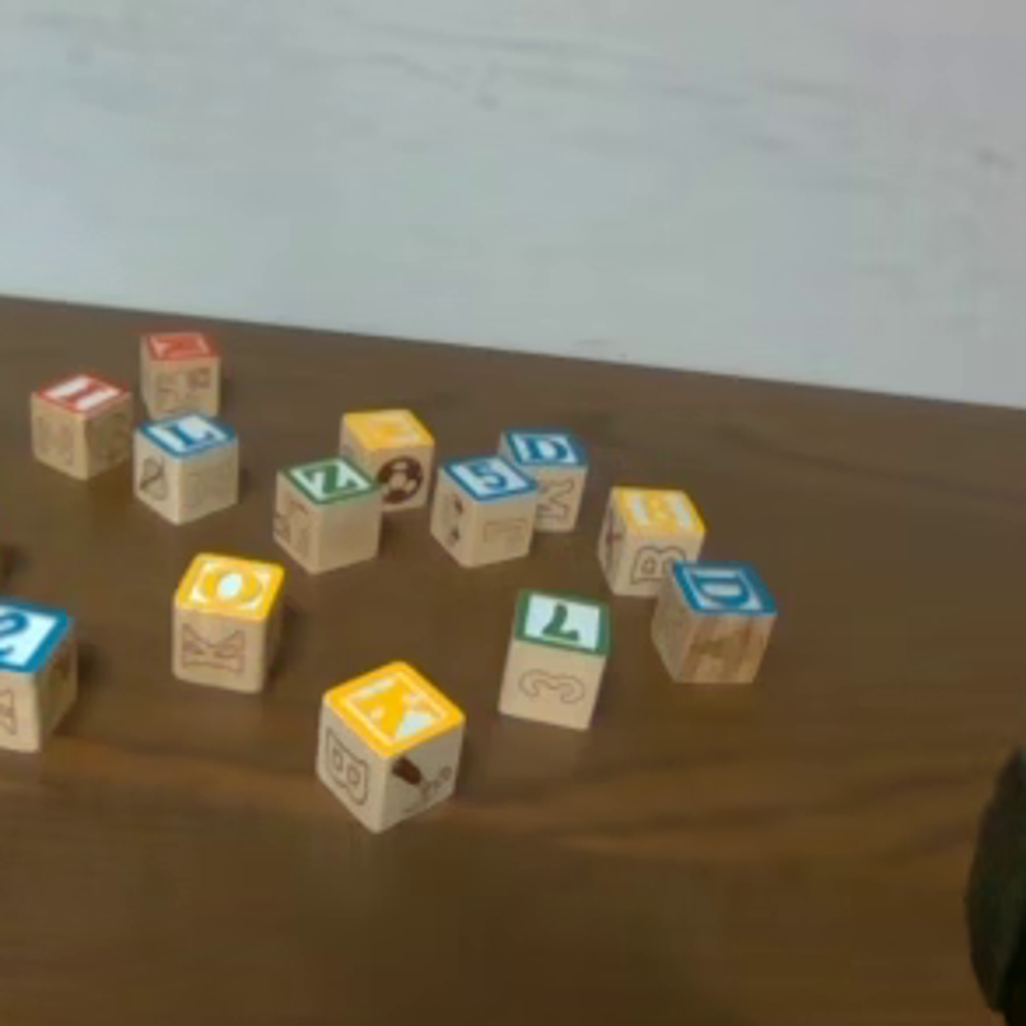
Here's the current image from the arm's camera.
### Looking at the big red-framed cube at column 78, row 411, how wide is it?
about 39 mm

